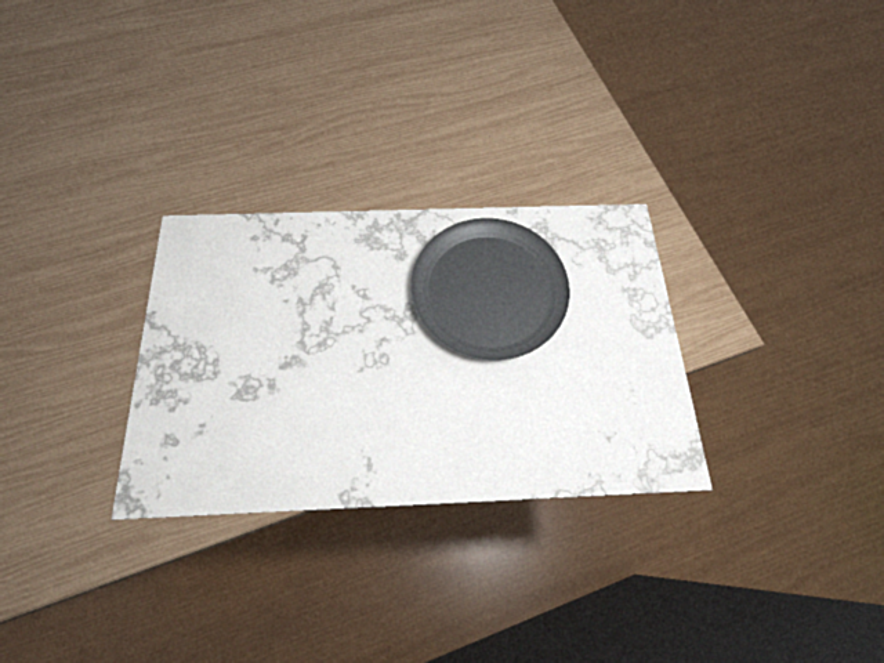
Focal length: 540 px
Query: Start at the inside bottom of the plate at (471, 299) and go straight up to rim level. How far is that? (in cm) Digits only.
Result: 1.3
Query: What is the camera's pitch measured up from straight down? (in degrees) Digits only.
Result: 22
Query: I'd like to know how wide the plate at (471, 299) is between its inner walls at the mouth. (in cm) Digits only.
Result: 19.9
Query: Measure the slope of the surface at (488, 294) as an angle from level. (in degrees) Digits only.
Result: 0
